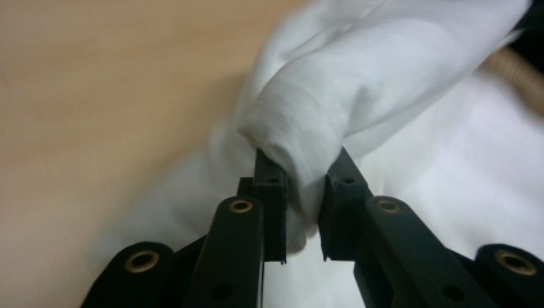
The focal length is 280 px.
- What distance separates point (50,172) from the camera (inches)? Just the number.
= 6.4
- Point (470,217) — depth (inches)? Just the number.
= 9.2
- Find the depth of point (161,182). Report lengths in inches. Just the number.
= 7.0
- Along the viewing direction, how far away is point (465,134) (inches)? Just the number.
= 11.0
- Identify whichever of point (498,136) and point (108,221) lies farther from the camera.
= point (498,136)
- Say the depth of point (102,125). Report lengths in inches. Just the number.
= 7.3
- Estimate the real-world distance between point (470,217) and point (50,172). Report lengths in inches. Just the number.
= 12.1
